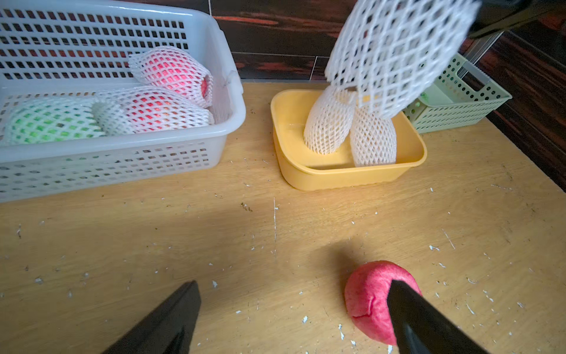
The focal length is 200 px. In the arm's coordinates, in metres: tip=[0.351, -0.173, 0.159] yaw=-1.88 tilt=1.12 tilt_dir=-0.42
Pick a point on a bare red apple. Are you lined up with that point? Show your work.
Bare red apple: pixel (372, 301)
Spot straight below the gripper: (260, 316)
Error right in the picture ≈ 0.095 m
Error up in the picture ≈ 0.007 m
Picture right, in the arm's axes = (cos(yaw), sin(yaw)) = (cos(-1.88), sin(-1.88)) = (-0.304, -0.953)
Picture up, in the arm's axes = (-sin(yaw), cos(yaw)) = (0.953, -0.304)
Move = error right × picture right + error up × picture up = 0.095 × (-0.304, -0.953) + 0.007 × (0.953, -0.304) = (-0.022, -0.093) m
Goal = tip + move = (0.351, -0.173) + (-0.022, -0.093) = (0.329, -0.266) m
Distance to move = √((-0.022)² + (-0.093)²) = 0.096 m
Lined up (within 0.02 m)? 0.096 ≥ 0.02, so no
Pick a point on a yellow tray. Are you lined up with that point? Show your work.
Yellow tray: pixel (336, 179)
Spot straight below the gripper: (260, 316)
Error right in the picture ≈ 0.091 m
Error up in the picture ≈ 0.150 m
Picture right, in the arm's axes = (cos(yaw), sin(yaw)) = (cos(-1.88), sin(-1.88)) = (-0.304, -0.953)
Picture up, in the arm's axes = (-sin(yaw), cos(yaw)) = (0.953, -0.304)
Move = error right × picture right + error up × picture up = 0.091 × (-0.304, -0.953) + 0.150 × (0.953, -0.304) = (0.115, -0.132) m
Goal = tip + move = (0.351, -0.173) + (0.115, -0.132) = (0.466, -0.305) m
Distance to move = √(0.115² + (-0.132)²) = 0.175 m
Lined up (within 0.02 m)? 0.175 ≥ 0.02, so no
